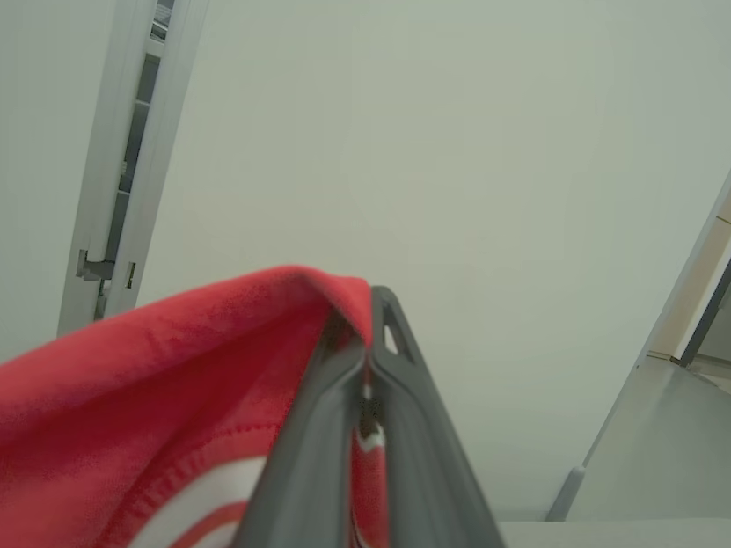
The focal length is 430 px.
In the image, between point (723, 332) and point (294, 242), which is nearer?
point (294, 242)

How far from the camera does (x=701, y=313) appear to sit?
3.529 m

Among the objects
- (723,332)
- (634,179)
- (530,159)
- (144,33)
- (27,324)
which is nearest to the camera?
(144,33)

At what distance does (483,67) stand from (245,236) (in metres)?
0.413

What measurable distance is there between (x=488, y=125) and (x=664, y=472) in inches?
72.34

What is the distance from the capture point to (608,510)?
1.418 metres

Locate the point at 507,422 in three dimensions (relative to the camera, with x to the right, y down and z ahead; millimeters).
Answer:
(279, 294, 867)

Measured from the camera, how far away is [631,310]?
0.882 m

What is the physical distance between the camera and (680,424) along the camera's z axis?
2.317 m

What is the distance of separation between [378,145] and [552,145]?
0.297 metres

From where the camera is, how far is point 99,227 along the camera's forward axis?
1.714 feet

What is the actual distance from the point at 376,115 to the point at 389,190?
0.106 m

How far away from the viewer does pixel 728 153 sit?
83.0 centimetres

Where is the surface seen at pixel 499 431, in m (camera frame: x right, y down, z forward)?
(0.264, 0.312, 0.869)

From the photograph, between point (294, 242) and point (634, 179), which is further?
point (634, 179)

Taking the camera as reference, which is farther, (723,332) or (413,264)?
(723,332)

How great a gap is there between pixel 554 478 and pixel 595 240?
1.807 feet

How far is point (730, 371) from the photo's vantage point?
383.6 centimetres

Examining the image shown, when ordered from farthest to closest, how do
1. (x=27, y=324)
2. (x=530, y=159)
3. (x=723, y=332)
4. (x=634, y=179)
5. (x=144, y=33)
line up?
1. (x=723, y=332)
2. (x=634, y=179)
3. (x=530, y=159)
4. (x=27, y=324)
5. (x=144, y=33)

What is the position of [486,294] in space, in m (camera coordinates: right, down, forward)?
(0.207, 0.035, 0.746)

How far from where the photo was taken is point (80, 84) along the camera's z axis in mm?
466

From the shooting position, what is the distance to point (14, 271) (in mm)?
504

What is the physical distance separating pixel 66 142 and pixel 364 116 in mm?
366
